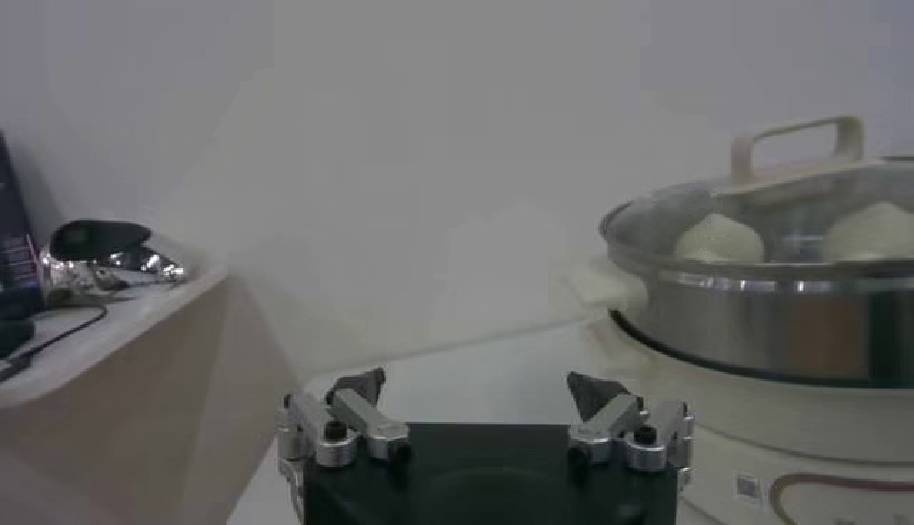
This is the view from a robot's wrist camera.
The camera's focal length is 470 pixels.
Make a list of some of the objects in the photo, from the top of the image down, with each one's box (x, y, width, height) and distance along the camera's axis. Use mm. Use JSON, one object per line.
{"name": "glass pot lid", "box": [601, 116, 313, 151], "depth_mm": 436}
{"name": "white electric steamer pot", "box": [571, 117, 343, 402], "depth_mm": 259}
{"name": "black monitor", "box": [0, 134, 41, 186], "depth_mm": 650}
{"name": "black cable", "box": [0, 304, 109, 78], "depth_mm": 423}

